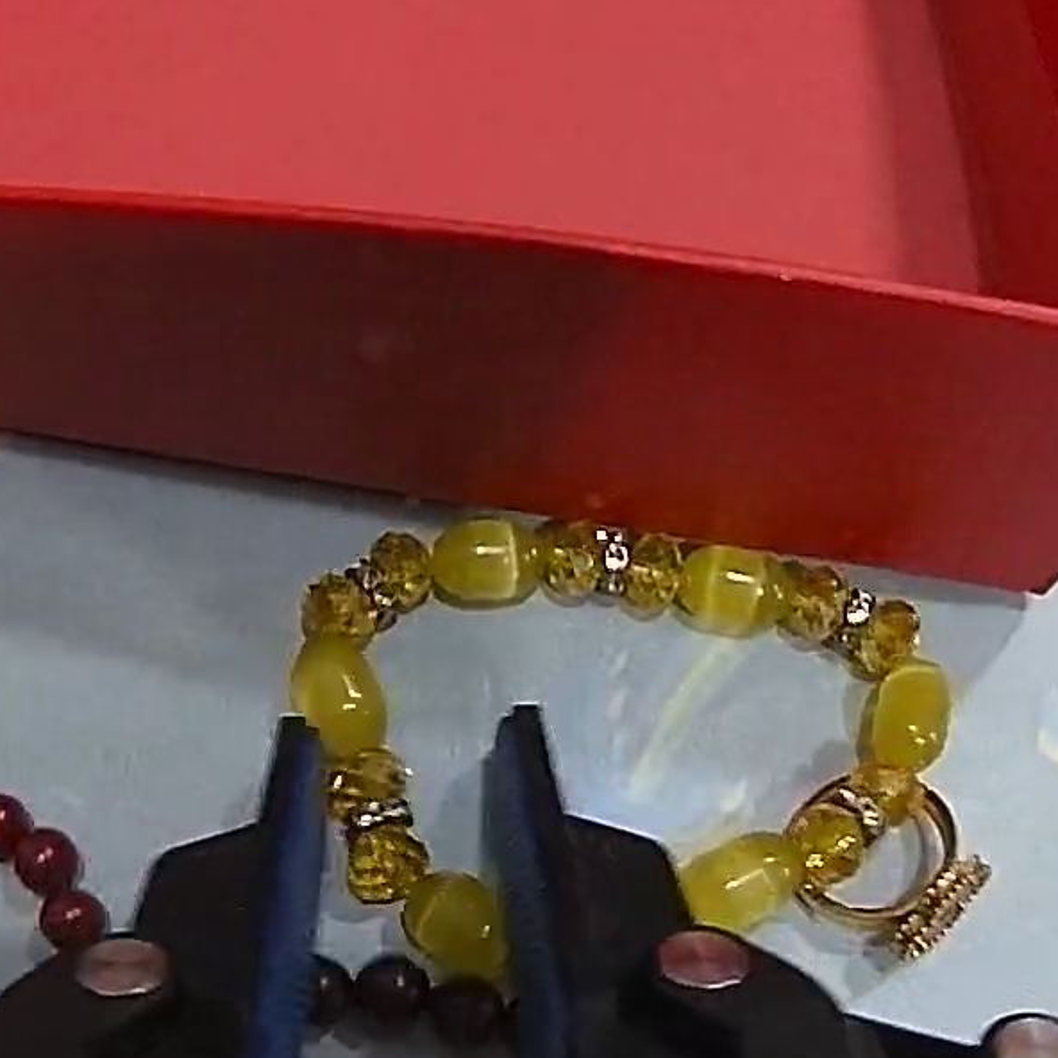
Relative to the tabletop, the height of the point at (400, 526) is 0.0 cm.
